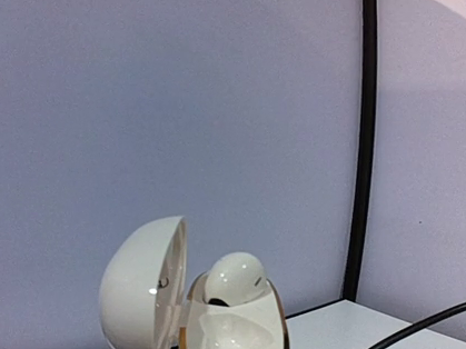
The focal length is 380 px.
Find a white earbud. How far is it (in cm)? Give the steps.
Position in the image: (236, 280)
Endpoints: (206, 279), (266, 279)
Span in the image = 266 − 206 = 60 px
Real span ≈ 1.5 cm
Distance from the camera = focal length × real span / span in the image = 380 × 1.5 / 60 = 9.5 cm
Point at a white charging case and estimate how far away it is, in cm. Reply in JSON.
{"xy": [236, 346], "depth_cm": 7.1}
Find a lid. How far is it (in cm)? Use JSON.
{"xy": [141, 288], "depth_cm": 6.6}
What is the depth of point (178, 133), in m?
0.64
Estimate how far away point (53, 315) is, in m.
0.56
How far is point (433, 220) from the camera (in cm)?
79.0
